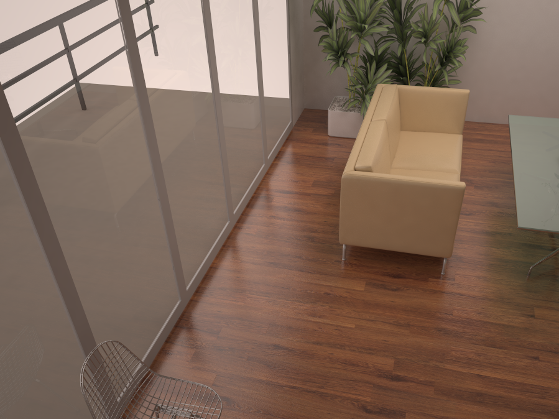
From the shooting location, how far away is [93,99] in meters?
2.70

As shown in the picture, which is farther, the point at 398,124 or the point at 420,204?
the point at 398,124

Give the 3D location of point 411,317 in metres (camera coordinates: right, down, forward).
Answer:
(0.94, 0.77, 3.85)

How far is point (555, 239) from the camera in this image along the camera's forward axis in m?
4.54

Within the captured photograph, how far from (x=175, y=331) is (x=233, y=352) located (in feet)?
1.57

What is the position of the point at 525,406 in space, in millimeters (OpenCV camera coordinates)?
(1474, 1179, 3199)

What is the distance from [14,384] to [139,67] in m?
1.74

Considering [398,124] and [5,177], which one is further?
[398,124]

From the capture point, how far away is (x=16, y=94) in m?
2.21

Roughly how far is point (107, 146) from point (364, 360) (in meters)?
2.07

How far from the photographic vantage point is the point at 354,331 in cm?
377

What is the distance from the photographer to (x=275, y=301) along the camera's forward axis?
405 centimetres

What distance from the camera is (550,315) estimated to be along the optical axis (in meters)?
3.81

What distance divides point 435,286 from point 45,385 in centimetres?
279

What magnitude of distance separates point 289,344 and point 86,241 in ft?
5.21

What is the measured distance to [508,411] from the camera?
317 centimetres

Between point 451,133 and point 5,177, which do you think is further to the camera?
point 451,133

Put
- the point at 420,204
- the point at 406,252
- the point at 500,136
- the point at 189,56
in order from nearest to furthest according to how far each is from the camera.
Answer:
the point at 189,56, the point at 420,204, the point at 406,252, the point at 500,136

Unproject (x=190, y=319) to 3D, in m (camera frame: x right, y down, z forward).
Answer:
(-0.65, 0.80, 3.94)

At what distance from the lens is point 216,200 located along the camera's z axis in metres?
4.41

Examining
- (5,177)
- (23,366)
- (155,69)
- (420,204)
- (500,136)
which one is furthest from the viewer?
(500,136)

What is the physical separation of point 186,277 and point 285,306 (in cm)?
75

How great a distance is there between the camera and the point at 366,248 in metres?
4.54
